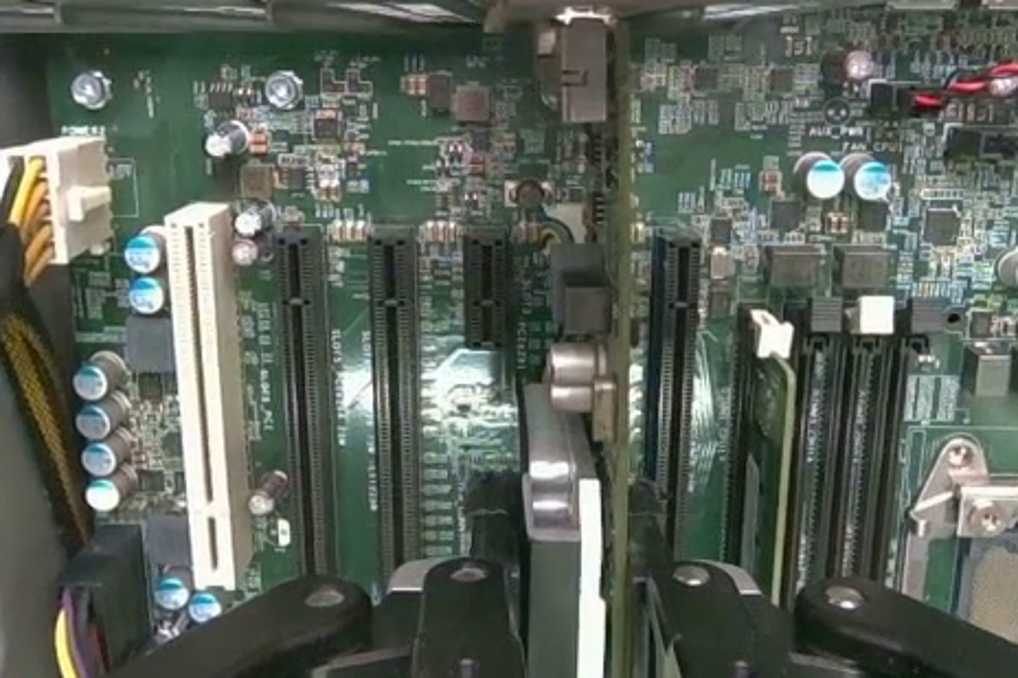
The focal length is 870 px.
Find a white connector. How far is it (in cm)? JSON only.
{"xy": [73, 159], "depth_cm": 17.3}
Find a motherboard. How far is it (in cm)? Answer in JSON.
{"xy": [981, 428], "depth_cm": 19.6}
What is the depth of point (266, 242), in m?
0.187
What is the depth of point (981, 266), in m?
0.189
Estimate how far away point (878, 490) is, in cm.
19.7
